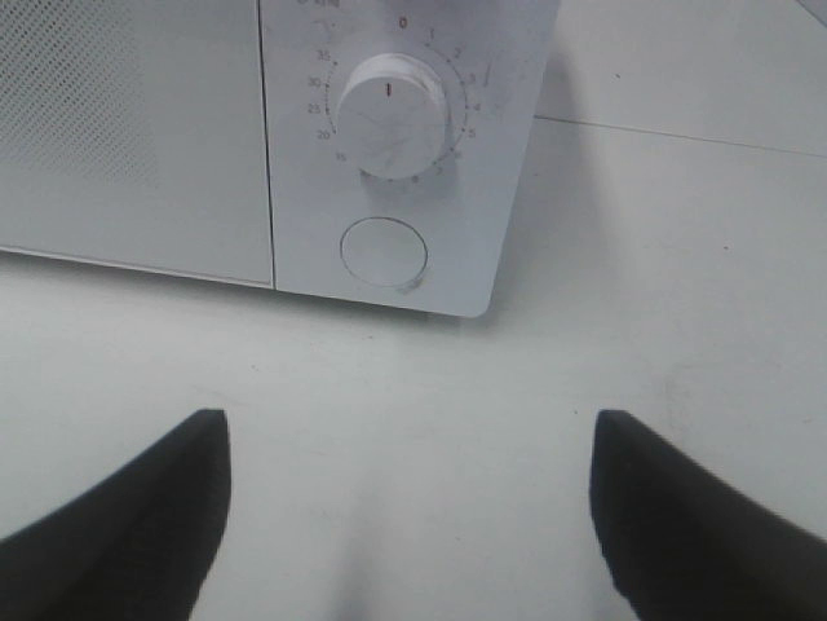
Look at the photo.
The round control at pixel (x=392, y=113): still ahead of the fingertips after they advance 200 mm in the direction they face?
[1] Yes
[2] No
-> 2
lateral offset of the round control at pixel (x=392, y=113) from the gripper fingers?
-> 5 mm left.
In the image seen by the wrist camera, must the arm shift upward or downward to aim at the round control at pixel (x=392, y=113)?
[1] down
[2] up
-> 2
Is the round button at pixel (x=383, y=251) at a distance of less than 70 mm from the tips of the gripper fingers?
[1] No
[2] Yes
-> 1
